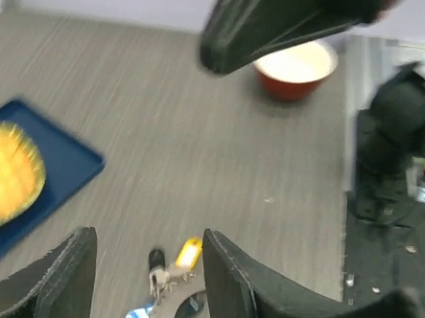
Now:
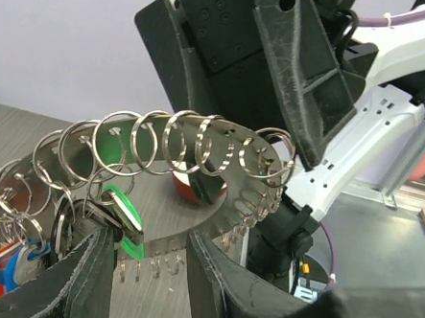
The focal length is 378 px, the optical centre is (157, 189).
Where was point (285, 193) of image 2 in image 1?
[416, 71]
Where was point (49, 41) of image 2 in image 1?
out of view
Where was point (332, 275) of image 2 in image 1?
out of view
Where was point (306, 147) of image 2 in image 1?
moved
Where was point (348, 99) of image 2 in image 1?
moved
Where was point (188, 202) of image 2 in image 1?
[278, 100]
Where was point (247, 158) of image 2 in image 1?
moved
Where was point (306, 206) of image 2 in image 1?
out of view
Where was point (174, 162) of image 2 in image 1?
moved
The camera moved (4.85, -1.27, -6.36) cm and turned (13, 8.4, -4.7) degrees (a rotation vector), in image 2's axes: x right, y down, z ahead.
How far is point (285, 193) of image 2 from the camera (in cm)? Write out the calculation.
Same point in image 1: (416, 71)
Lens distortion: too large to triangulate
Depth ≈ 52.6 cm
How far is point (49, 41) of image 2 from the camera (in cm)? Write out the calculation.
Same point in image 1: out of view, so can't triangulate
Depth ≈ 80.5 cm
